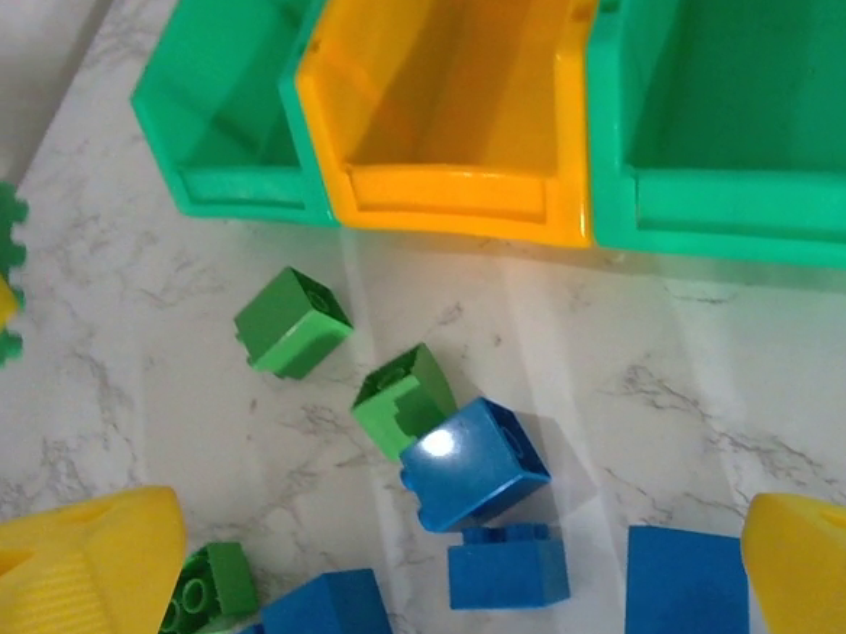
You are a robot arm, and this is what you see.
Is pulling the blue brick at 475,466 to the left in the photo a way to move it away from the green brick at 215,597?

no

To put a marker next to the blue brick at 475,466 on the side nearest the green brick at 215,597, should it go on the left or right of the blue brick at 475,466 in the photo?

left

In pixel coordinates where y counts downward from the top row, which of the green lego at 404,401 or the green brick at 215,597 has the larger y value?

the green brick

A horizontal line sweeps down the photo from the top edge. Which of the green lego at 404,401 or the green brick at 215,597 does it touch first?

the green lego

